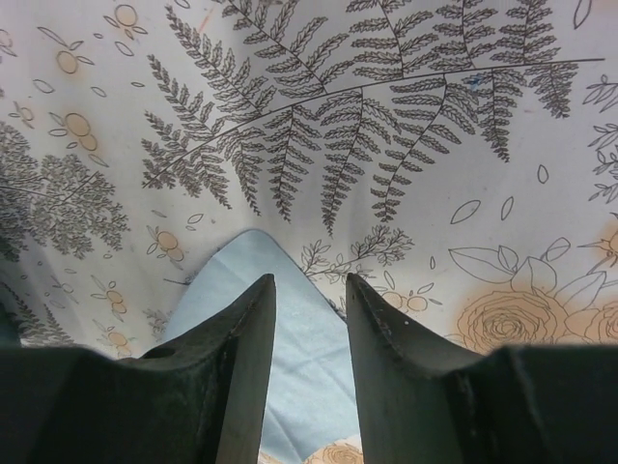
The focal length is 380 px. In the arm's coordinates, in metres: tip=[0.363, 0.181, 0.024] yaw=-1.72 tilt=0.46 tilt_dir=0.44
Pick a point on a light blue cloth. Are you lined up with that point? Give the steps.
Light blue cloth: pixel (310, 415)
Spot straight below the gripper: (317, 266)
Error right in the image: about -0.007 m
Error up in the image: about -0.108 m
Image right, in the arm's axes = (cos(yaw), sin(yaw)) = (cos(-1.72), sin(-1.72)) = (-0.149, -0.989)
Image up, in the arm's axes = (-sin(yaw), cos(yaw)) = (0.989, -0.149)
Move = error right * image right + error up * image up = -0.007 * (-0.149, -0.989) + (-0.108) * (0.989, -0.149) = (-0.106, 0.023) m
New position = tip + move = (0.363, 0.181) + (-0.106, 0.023) = (0.257, 0.204) m
Distance to move = sqrt((-0.106)^2 + 0.023^2) = 0.108 m
Lined up (within 0.02 m)? 0.108 >= 0.02, so no
